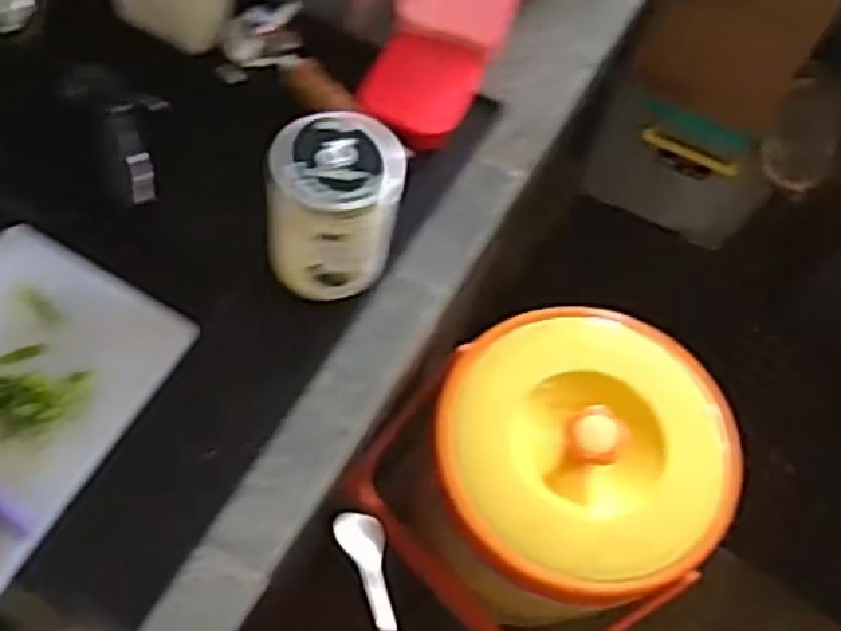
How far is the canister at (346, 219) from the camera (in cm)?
75.5
